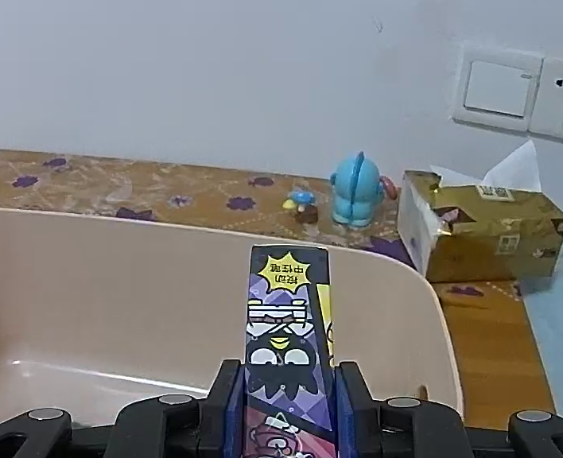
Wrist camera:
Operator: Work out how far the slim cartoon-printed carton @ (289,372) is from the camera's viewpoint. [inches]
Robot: 5.0
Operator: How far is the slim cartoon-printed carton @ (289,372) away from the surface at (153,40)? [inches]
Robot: 22.2
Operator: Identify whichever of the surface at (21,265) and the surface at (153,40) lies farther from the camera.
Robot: surface at (153,40)
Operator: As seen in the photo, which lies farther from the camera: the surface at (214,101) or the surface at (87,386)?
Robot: surface at (214,101)
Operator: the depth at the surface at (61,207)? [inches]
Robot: 23.0
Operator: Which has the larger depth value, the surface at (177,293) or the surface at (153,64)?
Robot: surface at (153,64)
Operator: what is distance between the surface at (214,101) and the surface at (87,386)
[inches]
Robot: 14.7
